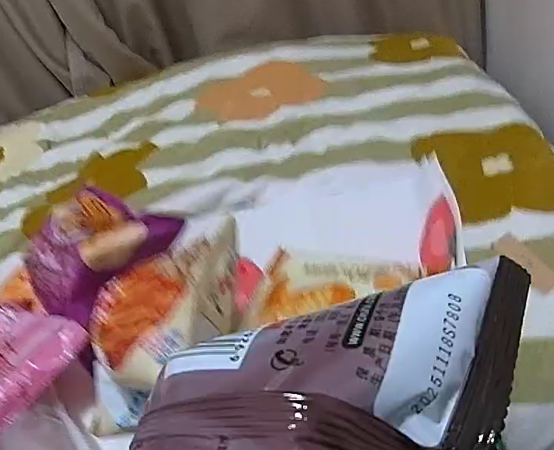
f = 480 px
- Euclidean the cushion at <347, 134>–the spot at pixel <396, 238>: 51cm
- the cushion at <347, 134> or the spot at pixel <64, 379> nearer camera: the spot at pixel <64, 379>
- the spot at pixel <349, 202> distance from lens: 39cm
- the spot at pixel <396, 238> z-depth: 34cm
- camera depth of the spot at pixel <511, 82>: 112cm
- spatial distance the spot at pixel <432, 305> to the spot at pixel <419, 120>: 78cm
